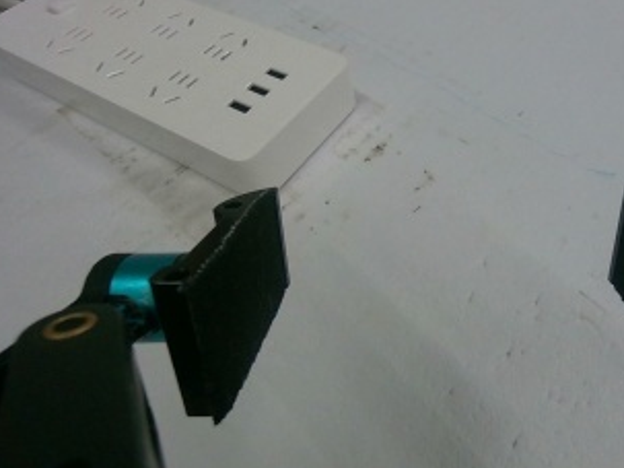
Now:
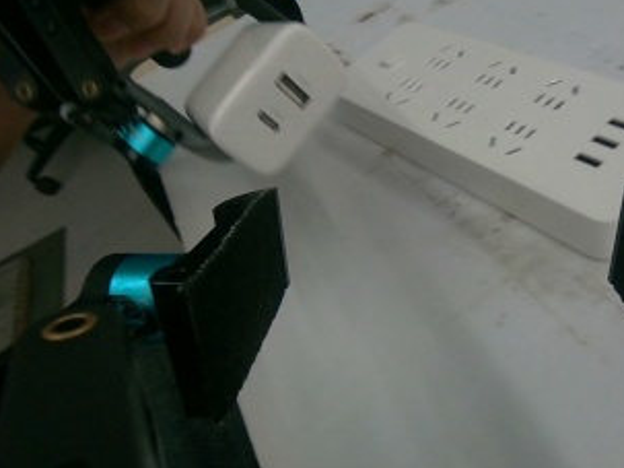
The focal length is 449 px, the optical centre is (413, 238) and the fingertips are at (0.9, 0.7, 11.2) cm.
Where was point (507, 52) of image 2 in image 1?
[190, 4]
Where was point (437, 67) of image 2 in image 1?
[113, 15]
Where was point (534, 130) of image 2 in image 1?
[196, 80]
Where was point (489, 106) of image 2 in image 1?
[158, 56]
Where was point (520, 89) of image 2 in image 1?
[193, 40]
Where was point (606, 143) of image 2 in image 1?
[259, 90]
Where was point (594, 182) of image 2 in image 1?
[240, 126]
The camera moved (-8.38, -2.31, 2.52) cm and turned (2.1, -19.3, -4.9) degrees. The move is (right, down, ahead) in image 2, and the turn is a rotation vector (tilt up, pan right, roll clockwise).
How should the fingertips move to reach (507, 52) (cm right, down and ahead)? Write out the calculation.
Same point in image 1: (190, 4)
Lens distortion: small
Corrected for the turn = (190, 4) rotated by (-2.1, 19.3, 4.9) degrees = (376, 34)
Disparity in x = 376 - 507 = -131 px
Pixels from centre = 376 - 413 = -37 px
Depth = (focal length * move right - pixels from centre * move ahead) / disparity = (449 * (-8.38) - (-37) * 2.52) / (-131) = (-3762.62 - (-93.24)) / (-131) = -3669.38 / (-131) = 28.0 cm
Right of the camera = (x - centre x) * depth / focal length = (507 - 413) * 28.0 / 449 = 5.9 cm
Down from the camera = (y - centre y) * depth / focal length = (52 - 238) * 28.0 / 449 = -11.6 cm
Offset = (right, down, depth) - fingertips = (5.9, -11.6, 28.0) - (0.9, 0.7, 11.2) = (5.0, -12.3, 16.8) cm
Between the fingers? no
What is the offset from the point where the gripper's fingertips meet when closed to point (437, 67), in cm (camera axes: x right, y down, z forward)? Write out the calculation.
Same point in image 1: (113, 15)
Lens distortion: small
Corrected for the turn = (113, 15) rotated by (-2.1, 19.3, 4.9) degrees = (316, 48)
Disparity in x = 316 - 437 = -121 px
Pixels from centre = 316 - 413 = -97 px
Depth = (focal length * move right - pixels from centre * move ahead) / disparity = (449 * (-8.38) - (-97) * 2.52) / (-121) = (-3762.62 - (-244.44)) / (-121) = -3518.18 / (-121) = 29.1 cm
Right of the camera = (x - centre x) * depth / focal length = (437 - 413) * 29.1 / 449 = 1.6 cm
Down from the camera = (y - centre y) * depth / focal length = (67 - 238) * 29.1 / 449 = -11.1 cm
Offset = (right, down, depth) - fingertips = (1.6, -11.1, 29.1) - (0.9, 0.7, 11.2) = (0.7, -11.8, 17.9) cm
Between the fingers? no
